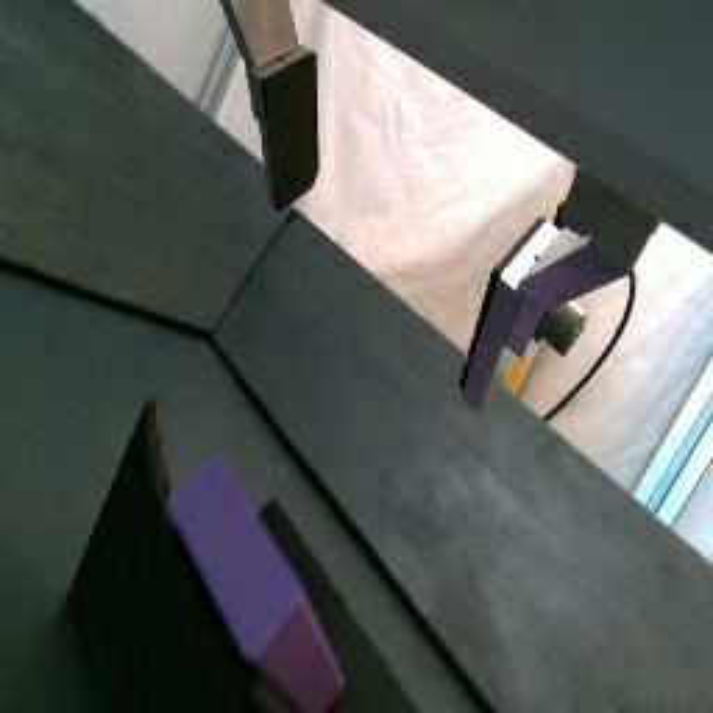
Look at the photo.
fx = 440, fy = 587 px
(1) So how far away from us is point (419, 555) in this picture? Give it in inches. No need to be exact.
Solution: I'd estimate 14 in.
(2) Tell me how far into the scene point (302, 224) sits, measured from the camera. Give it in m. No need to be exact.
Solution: About 0.62 m from the camera.
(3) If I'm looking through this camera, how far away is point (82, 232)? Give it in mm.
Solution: Somewhere near 383 mm.
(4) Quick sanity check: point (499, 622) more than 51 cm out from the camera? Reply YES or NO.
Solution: NO.
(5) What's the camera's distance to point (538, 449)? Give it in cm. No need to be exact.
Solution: It's 41 cm away.
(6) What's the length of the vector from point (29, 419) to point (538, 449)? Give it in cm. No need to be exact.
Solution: I get 39 cm.
